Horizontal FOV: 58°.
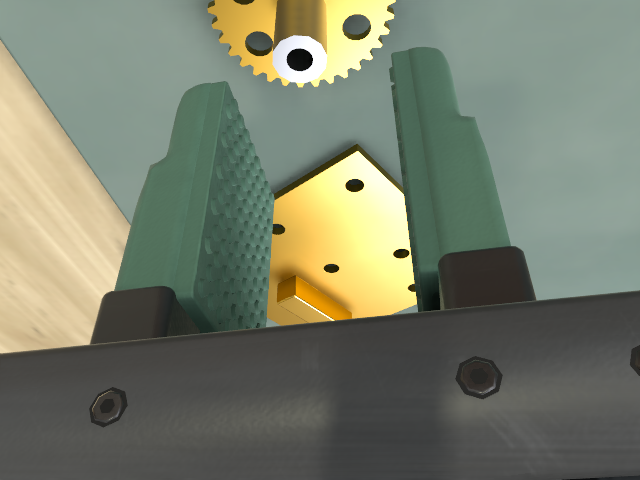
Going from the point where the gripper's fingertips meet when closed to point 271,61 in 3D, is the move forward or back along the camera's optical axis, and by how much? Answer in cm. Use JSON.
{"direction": "forward", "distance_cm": 4.3}

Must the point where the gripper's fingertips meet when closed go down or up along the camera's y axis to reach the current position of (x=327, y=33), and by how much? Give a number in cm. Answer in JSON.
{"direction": "up", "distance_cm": 3.6}

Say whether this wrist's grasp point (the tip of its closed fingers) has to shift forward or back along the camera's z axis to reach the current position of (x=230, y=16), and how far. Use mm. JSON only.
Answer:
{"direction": "forward", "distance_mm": 32}

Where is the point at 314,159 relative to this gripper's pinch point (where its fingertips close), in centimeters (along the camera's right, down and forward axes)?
(-0.3, -0.7, 9.1)

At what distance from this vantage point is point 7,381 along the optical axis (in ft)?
0.24

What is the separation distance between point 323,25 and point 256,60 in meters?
0.03

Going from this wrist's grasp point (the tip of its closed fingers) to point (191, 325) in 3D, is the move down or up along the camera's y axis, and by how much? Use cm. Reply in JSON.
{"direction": "down", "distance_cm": 3.7}

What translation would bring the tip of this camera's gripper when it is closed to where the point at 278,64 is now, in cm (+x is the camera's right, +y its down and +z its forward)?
(-1.2, -2.1, 1.6)

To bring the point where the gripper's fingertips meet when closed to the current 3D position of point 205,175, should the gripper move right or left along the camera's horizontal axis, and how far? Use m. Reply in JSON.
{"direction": "left", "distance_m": 0.021}

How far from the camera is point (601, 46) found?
7.19 inches

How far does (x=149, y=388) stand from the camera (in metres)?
0.07

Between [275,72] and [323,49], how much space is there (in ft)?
0.12

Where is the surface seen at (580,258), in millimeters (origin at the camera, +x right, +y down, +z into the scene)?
(123, 9, 271)

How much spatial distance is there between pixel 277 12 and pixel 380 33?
3.1 centimetres

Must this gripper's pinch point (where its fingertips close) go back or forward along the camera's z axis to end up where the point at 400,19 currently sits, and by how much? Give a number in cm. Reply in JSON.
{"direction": "forward", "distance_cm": 4.6}

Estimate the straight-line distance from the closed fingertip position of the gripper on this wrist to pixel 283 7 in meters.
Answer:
0.04

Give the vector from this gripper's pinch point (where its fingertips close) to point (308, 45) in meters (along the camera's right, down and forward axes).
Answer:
(-0.004, -0.024, 0.012)

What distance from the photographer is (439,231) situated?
0.08 meters

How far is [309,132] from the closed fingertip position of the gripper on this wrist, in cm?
8.2

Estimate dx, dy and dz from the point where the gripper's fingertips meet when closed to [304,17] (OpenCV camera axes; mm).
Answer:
(-5, -32, 15)
